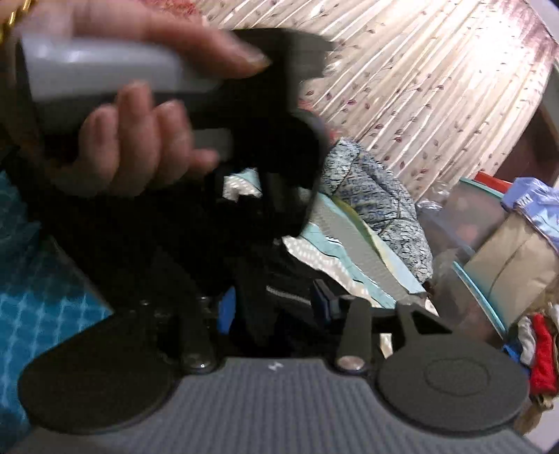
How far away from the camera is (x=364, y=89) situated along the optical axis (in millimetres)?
1073

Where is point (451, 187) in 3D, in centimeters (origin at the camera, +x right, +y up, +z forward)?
(93.2, 19.4, 111.1)

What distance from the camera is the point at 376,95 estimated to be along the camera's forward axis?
3.512 feet

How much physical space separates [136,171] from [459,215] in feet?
4.480

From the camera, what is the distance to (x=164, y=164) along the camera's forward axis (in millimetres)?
95

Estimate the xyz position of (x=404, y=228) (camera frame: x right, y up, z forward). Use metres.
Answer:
(0.357, -0.010, 0.638)

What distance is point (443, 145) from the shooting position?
1.066 m

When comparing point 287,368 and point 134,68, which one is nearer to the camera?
point 287,368

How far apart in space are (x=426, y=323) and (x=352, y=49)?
133.8 cm

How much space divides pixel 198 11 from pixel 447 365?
1395mm

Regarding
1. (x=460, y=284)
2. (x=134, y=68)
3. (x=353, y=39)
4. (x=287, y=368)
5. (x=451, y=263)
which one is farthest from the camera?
(x=353, y=39)

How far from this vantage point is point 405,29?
915 mm

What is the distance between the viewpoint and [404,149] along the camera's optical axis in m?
1.129

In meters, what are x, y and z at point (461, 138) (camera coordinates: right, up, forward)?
(0.972, 0.444, 1.026)

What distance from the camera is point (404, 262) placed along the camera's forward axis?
604 millimetres

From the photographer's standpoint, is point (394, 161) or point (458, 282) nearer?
point (458, 282)

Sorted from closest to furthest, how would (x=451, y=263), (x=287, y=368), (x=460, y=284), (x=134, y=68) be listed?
(x=287, y=368) < (x=134, y=68) < (x=460, y=284) < (x=451, y=263)

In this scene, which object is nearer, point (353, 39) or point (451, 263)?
point (451, 263)

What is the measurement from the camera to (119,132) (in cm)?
7.8

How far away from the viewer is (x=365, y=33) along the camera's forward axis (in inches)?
38.23

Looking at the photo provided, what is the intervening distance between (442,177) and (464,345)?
1.369 meters

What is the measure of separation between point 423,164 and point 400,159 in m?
0.128

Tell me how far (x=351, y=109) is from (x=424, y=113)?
0.377 metres
